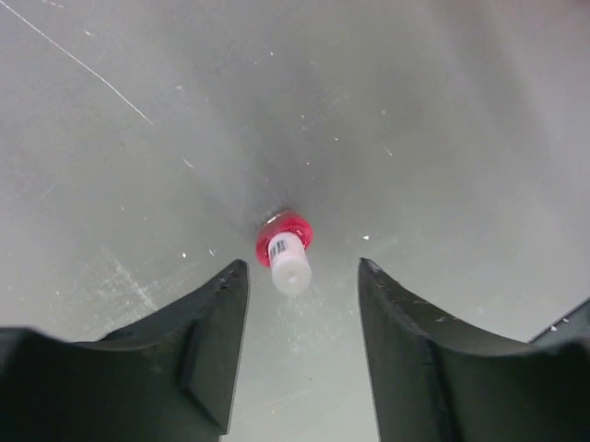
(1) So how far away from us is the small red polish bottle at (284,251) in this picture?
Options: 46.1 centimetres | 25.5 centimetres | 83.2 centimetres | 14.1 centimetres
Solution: 14.1 centimetres
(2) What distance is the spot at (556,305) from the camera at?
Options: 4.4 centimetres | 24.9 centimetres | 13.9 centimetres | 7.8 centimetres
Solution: 24.9 centimetres
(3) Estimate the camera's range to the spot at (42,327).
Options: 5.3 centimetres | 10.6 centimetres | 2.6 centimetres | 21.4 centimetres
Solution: 21.4 centimetres
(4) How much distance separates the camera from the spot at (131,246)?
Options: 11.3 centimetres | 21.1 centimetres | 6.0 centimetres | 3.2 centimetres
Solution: 21.1 centimetres
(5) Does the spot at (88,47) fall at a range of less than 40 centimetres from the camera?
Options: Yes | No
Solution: Yes
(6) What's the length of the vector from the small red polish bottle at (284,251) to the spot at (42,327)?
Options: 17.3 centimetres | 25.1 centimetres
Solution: 17.3 centimetres
